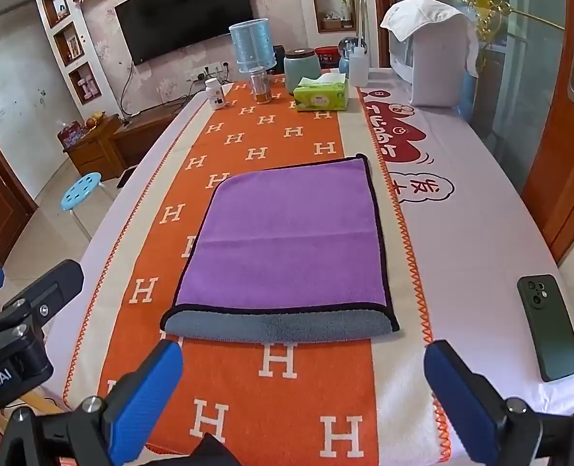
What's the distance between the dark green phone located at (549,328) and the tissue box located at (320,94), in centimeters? They're about 69.7 centimeters apart.
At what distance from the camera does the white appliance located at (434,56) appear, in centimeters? 56.4 centimeters.
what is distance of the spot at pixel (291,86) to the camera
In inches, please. The camera is 32.6 inches from the spot at pixel (291,86).
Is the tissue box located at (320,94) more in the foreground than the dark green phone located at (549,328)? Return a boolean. false
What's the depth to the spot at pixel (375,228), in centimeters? Maybe 42.4 centimeters.
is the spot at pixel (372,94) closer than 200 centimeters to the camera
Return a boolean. true
